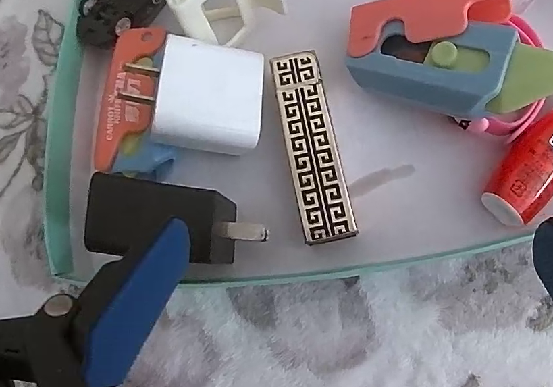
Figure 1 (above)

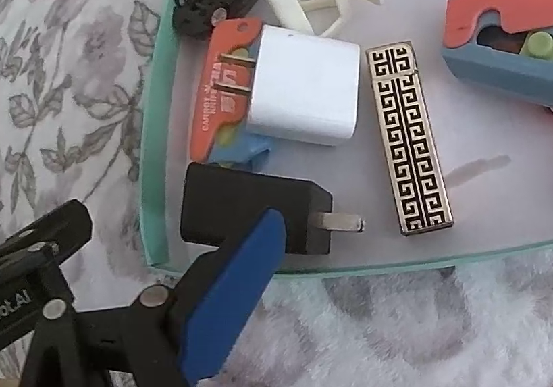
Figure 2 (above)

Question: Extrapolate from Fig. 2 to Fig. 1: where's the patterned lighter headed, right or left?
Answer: left

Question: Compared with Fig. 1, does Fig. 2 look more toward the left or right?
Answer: left

